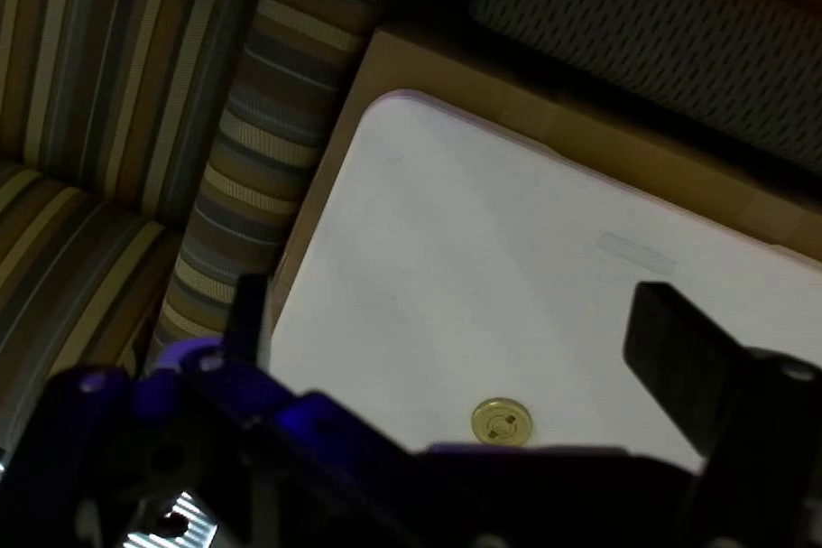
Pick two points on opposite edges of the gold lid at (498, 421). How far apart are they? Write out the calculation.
Real size ~ 6.7 cm
Opposite edges: (471, 421), (531, 421)
Size in pixels = 531 - 471 = 60 px
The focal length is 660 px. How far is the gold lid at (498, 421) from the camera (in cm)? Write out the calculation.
Depth = focal length * real size / size in pixels = 660 * 6.7 / 60 = 73.7 cm
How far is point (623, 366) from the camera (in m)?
0.707
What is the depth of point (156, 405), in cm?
11.0
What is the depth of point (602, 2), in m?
0.645
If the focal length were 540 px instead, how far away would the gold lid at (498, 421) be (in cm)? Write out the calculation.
Depth = focal length * real size / size in pixels = 540 * 6.7 / 60 = 60.3 cm
